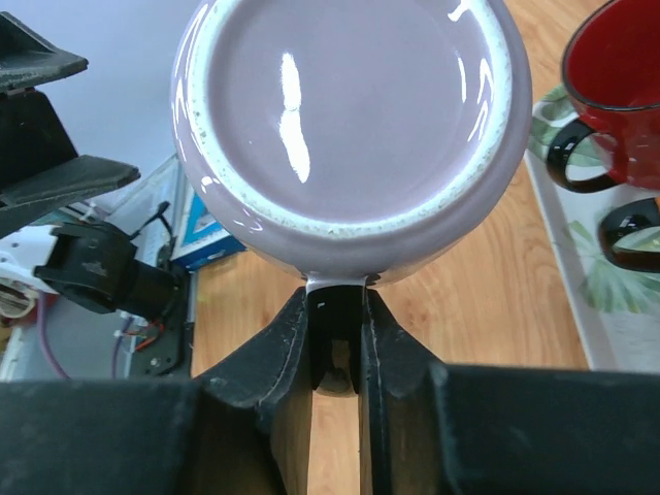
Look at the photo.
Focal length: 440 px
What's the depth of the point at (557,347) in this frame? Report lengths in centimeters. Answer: Estimated at 27.1 centimeters.
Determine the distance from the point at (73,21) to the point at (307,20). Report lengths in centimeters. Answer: About 63.2 centimeters.
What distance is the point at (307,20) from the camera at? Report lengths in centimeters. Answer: Roughly 9.9 centimeters from the viewpoint.
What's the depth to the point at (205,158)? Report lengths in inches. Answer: I'd say 3.7 inches.
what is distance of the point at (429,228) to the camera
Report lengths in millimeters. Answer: It's about 95 millimeters away.
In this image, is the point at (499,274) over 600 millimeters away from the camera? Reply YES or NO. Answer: NO
